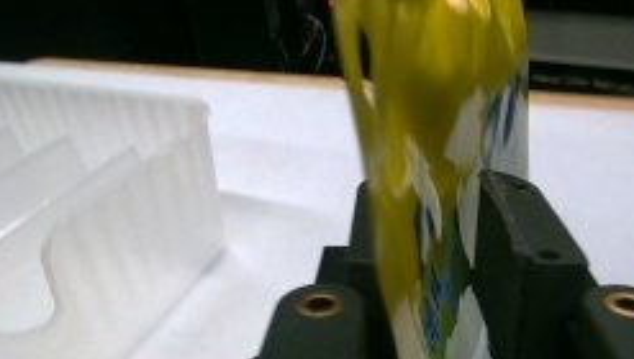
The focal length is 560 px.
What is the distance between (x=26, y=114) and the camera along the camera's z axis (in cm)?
37.8

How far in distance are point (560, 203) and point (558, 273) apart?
11.98 inches

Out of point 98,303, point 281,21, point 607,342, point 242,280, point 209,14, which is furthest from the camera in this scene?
point 281,21

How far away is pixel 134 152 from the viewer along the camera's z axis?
34.8 cm

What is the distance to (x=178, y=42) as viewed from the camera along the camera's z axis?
5.154 feet

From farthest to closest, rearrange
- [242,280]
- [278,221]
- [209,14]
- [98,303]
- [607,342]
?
[209,14]
[278,221]
[242,280]
[98,303]
[607,342]

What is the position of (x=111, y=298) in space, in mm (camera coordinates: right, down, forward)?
(-91, 54, 265)

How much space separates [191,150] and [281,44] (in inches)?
66.09

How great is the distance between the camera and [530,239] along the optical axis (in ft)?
0.25

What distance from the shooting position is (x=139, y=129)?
0.34 metres

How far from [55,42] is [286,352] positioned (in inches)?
69.48

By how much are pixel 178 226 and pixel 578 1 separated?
163.8 cm

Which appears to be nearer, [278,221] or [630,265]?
[630,265]

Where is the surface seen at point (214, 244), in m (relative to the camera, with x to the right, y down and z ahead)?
(-0.058, 0.038, 0.335)

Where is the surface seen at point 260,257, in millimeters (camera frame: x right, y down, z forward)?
(-33, 47, 339)

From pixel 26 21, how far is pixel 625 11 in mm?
1632

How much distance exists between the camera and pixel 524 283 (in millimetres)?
71

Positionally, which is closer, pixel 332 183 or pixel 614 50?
pixel 332 183

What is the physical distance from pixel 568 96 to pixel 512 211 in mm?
475

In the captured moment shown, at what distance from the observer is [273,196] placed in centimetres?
39.5

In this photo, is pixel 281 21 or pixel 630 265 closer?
pixel 630 265

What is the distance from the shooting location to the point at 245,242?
1.161 feet

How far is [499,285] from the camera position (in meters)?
0.08
